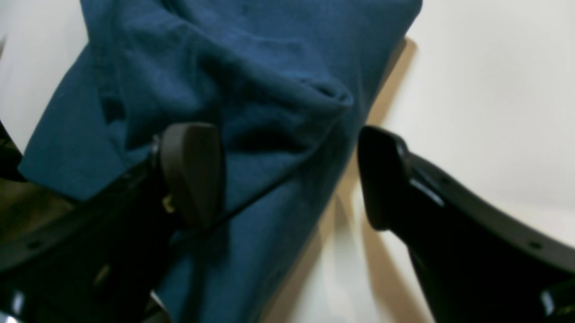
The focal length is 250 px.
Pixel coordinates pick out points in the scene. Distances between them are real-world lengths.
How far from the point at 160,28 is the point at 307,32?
0.063 meters

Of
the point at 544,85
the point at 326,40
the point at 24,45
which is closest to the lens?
the point at 326,40

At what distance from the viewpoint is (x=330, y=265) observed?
13.6 centimetres

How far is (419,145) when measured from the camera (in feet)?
0.470

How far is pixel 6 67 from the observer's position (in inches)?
7.77

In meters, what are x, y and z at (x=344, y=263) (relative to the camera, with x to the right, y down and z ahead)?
(0.031, 0.056, 0.135)

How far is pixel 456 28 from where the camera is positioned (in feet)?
0.511

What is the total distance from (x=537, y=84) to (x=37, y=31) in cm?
36.5

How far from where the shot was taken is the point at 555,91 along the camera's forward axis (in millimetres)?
142

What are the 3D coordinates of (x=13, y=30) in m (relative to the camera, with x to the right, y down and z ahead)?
(-0.234, -0.112, 0.204)

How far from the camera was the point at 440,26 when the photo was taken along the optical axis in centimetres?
15.7

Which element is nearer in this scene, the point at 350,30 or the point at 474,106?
the point at 350,30

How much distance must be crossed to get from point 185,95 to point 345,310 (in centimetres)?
13.1

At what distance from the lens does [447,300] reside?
0.212 ft

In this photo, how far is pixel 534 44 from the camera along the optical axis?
5.84 inches

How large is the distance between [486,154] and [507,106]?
0.033 meters

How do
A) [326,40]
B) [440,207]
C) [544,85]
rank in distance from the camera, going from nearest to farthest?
[440,207] < [326,40] < [544,85]

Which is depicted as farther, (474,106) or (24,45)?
(24,45)

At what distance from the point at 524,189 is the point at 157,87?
0.189 metres

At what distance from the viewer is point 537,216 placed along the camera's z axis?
12.9 centimetres

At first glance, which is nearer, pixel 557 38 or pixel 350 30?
pixel 350 30

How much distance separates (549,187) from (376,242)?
0.098 m

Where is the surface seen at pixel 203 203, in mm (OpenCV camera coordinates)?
(-28, 14, 82)
